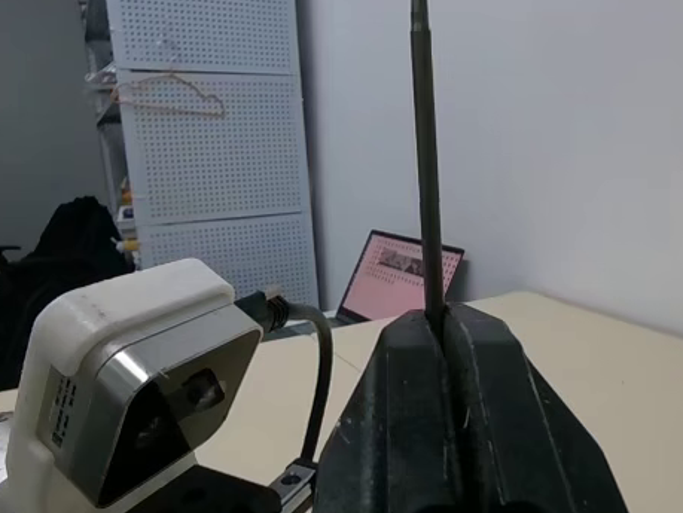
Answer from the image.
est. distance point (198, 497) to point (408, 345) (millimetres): 113
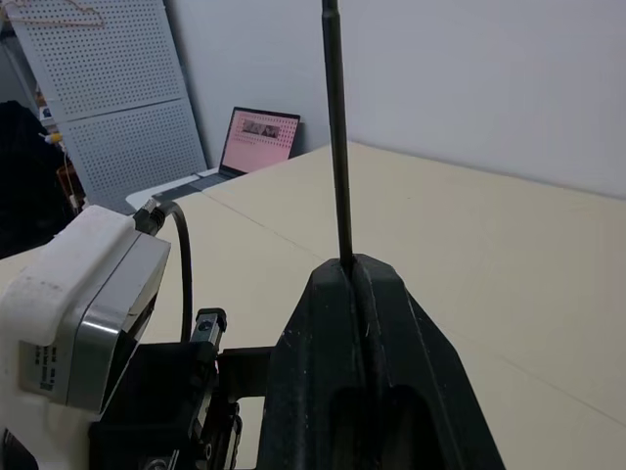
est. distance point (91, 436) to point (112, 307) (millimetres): 47
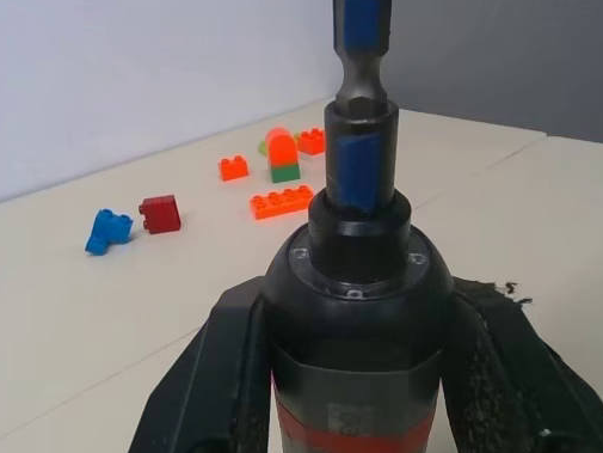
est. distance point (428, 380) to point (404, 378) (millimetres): 7
